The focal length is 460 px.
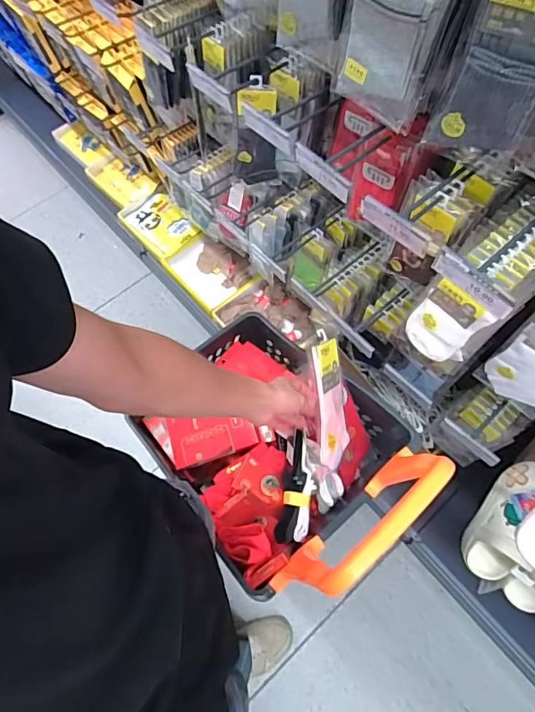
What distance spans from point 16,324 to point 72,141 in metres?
1.811

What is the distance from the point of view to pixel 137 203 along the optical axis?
1.566m

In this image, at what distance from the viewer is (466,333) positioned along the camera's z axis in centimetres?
68.7

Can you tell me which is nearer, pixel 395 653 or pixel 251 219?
pixel 251 219

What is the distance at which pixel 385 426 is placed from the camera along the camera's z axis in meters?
0.893

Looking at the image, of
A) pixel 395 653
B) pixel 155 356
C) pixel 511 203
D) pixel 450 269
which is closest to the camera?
pixel 155 356

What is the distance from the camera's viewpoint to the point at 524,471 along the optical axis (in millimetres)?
900

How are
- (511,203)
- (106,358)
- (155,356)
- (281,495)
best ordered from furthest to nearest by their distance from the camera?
(281,495) → (511,203) → (155,356) → (106,358)

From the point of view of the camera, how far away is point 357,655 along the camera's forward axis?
1.225m

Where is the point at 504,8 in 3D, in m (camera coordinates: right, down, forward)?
(0.222, -0.328, 0.426)

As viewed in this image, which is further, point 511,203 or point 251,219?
point 251,219

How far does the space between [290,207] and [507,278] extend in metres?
0.592

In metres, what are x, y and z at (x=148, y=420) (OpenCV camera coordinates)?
(-0.264, 0.138, 1.004)

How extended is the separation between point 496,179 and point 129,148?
108.0 centimetres

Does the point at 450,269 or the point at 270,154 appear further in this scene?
the point at 270,154

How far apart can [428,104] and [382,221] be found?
0.530ft

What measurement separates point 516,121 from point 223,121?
647 millimetres

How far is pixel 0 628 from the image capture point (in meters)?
0.216

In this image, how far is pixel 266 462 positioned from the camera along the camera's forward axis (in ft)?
2.876

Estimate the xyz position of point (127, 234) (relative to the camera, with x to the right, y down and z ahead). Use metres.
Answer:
(-0.513, -0.449, 1.626)

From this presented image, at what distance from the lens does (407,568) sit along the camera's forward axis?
1285mm

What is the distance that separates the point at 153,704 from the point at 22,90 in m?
2.137

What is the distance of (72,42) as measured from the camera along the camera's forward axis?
43.95 inches
